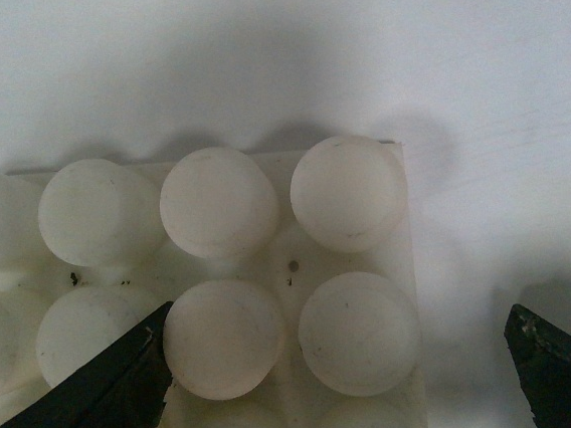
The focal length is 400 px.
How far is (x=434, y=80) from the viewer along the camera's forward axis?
4.30 inches

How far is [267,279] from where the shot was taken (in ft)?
0.347

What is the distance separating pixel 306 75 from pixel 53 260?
0.088 metres

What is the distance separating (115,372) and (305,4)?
0.107 meters

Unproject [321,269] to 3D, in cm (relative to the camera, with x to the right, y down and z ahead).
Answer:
(0.9, 1.5, 10.4)

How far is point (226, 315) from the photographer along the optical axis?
0.285 ft

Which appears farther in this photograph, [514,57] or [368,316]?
[514,57]

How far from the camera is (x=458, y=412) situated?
0.323 ft

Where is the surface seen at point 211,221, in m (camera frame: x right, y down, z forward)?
(-0.016, 0.002, 0.090)

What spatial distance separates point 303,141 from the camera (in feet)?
0.370

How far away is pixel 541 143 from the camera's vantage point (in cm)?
10.3

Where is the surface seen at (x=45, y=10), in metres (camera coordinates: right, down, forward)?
(-0.075, -0.064, 0.129)

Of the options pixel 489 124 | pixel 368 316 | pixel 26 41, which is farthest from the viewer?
pixel 26 41

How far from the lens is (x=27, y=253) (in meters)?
0.107

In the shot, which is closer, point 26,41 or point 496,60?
point 496,60

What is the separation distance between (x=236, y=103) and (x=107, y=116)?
40 millimetres

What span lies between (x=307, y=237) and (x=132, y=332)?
0.154 feet

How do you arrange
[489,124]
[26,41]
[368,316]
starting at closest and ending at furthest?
[368,316] → [489,124] → [26,41]

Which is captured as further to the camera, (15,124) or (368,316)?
(15,124)

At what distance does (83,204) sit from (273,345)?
0.184 feet

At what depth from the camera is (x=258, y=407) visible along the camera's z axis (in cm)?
10.1

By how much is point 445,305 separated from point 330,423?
0.136 ft

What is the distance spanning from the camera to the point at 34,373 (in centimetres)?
10.4
